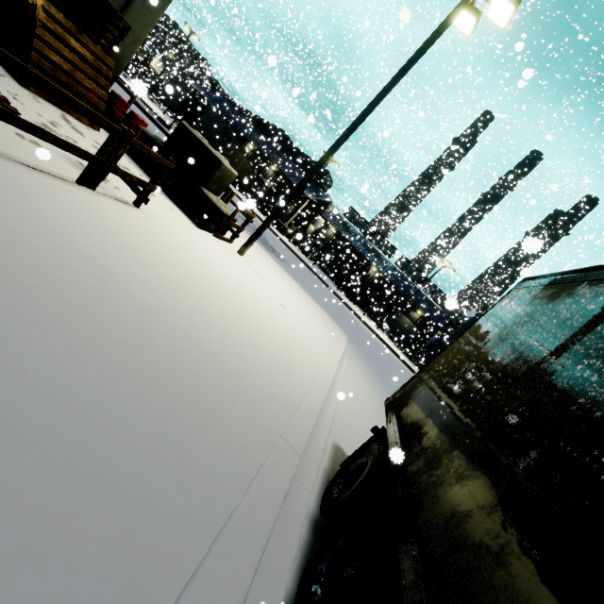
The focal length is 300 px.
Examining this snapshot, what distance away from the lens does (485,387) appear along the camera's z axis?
9.34 ft

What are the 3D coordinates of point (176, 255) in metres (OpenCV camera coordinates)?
(-2.31, -0.86, 5.58)

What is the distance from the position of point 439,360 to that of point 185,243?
543cm

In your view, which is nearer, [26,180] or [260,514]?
[260,514]

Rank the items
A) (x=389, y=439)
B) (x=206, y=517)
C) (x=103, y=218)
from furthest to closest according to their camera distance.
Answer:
(x=103, y=218) → (x=389, y=439) → (x=206, y=517)

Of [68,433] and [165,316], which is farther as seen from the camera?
[165,316]

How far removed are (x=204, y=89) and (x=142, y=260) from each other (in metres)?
49.4

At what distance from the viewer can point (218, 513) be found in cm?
224

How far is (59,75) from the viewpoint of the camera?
7348 millimetres

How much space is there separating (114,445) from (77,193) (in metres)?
4.10

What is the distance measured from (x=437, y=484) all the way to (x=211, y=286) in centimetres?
470

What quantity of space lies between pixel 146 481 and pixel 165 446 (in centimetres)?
32

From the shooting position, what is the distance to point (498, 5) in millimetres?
7938

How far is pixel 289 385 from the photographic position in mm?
4902

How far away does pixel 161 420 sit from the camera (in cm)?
251

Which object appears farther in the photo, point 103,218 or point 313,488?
point 103,218

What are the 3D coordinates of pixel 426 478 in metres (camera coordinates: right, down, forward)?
(0.99, 1.41, 2.41)

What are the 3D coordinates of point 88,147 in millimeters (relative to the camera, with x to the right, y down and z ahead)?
(-4991, -3603, 7051)

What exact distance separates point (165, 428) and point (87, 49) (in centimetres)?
1042

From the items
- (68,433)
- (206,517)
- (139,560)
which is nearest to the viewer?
(139,560)

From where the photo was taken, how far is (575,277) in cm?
321

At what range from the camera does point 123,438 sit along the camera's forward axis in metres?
2.14

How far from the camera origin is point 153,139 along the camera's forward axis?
30.2ft
